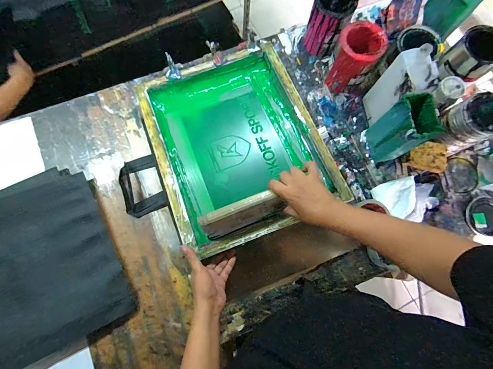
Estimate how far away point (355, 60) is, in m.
0.636
